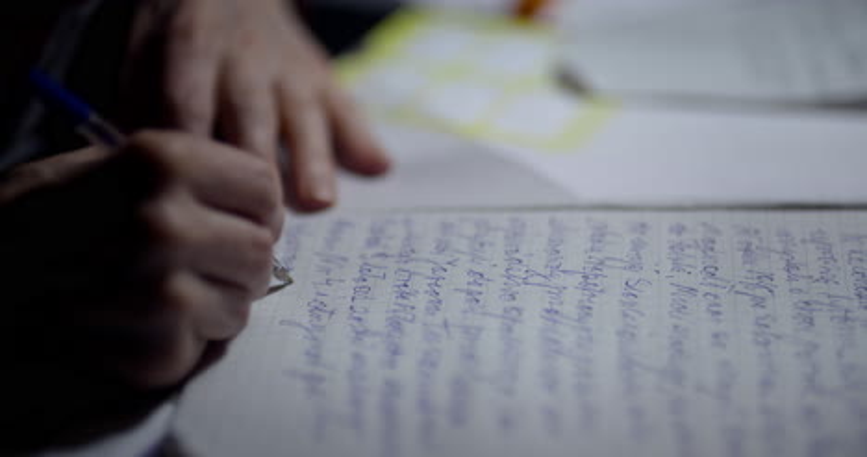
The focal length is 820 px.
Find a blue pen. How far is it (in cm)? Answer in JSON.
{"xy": [110, 137], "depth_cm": 30.8}
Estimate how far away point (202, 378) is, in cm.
26.4
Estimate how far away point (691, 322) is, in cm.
27.2
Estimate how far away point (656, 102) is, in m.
0.418
